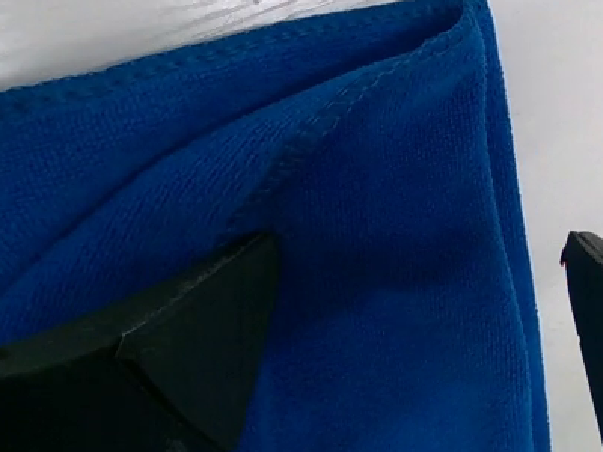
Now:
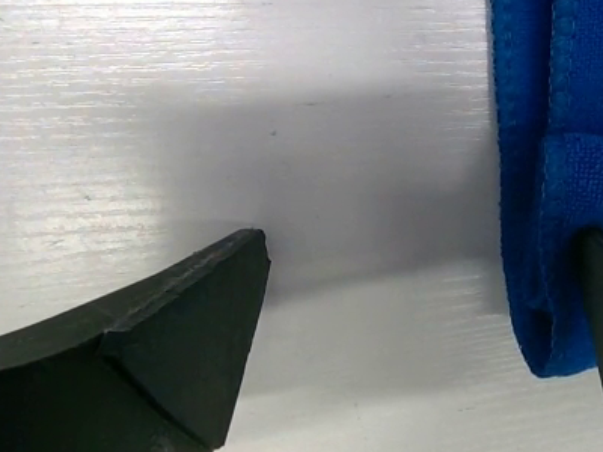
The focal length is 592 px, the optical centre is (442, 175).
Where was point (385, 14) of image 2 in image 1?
out of view
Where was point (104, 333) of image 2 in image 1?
on the gripper
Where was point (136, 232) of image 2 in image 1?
out of view
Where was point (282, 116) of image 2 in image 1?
out of view
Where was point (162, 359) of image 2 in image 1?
on the gripper
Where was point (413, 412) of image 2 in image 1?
out of view
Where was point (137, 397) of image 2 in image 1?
on the gripper
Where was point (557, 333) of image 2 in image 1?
out of view
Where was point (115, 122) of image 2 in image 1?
out of view
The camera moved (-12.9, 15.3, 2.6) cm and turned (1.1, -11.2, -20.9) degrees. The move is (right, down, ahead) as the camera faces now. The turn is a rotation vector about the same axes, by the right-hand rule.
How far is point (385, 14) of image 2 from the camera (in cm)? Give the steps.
In image 1: out of view, so can't triangulate
Depth ≈ 13.9 cm
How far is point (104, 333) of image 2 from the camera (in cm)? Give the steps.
In image 1: it moves with the camera, so can't triangulate
Depth ≈ 8.2 cm
